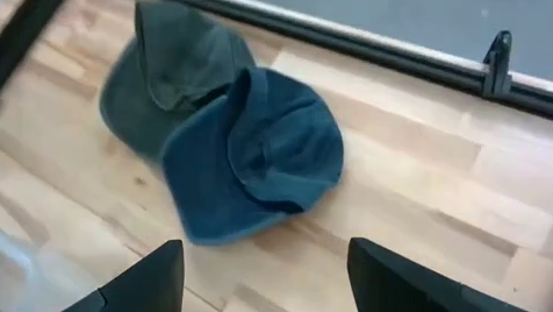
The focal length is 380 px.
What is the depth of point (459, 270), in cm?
38.9
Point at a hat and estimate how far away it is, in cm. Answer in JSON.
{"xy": [253, 155], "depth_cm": 47.8}
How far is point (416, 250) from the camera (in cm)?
40.6
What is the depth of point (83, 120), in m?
0.605
